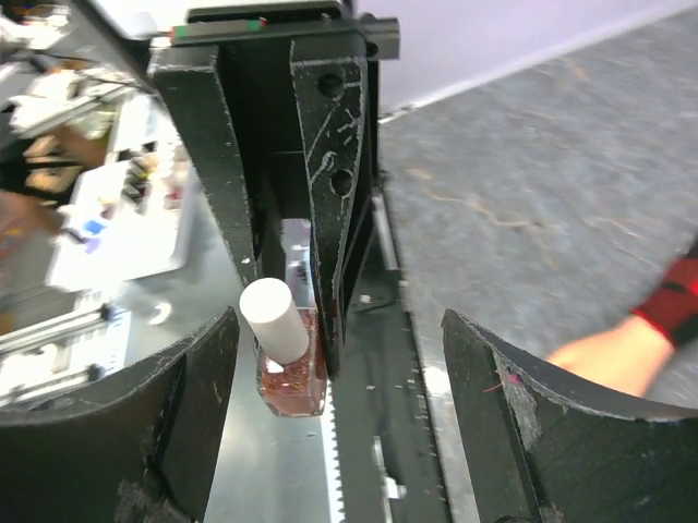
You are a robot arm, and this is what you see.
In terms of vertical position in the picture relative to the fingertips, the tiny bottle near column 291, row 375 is further down.
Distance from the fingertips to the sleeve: 0.41 metres.
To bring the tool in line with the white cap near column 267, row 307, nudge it left.
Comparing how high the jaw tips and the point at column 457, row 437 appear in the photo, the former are higher.
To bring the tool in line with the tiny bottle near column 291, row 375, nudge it left.
